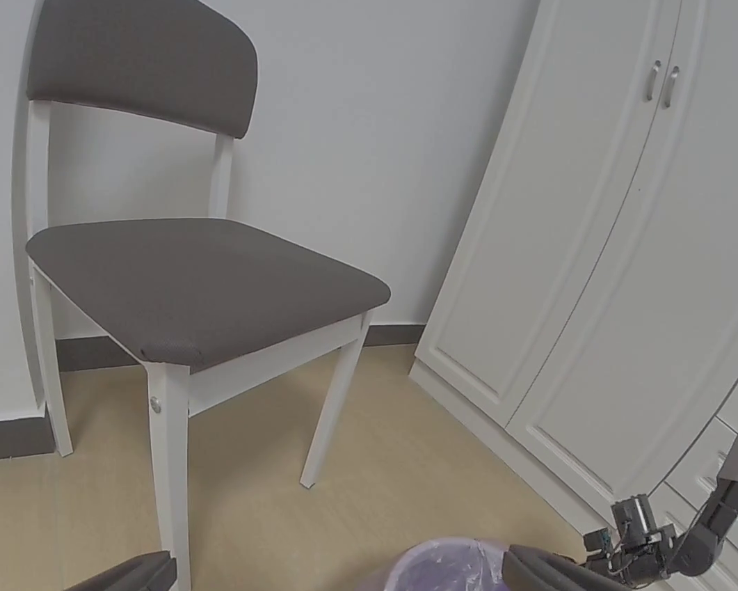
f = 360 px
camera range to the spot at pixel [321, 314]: 36.7 centimetres
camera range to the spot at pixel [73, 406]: 60.7 centimetres
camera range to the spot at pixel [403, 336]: 147.9 centimetres
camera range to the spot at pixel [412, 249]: 130.7 centimetres
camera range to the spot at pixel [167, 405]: 24.5 centimetres
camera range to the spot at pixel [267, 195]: 90.3 centimetres
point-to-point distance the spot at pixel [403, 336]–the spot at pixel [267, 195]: 81.8 centimetres
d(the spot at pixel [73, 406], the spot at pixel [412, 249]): 113.1 centimetres
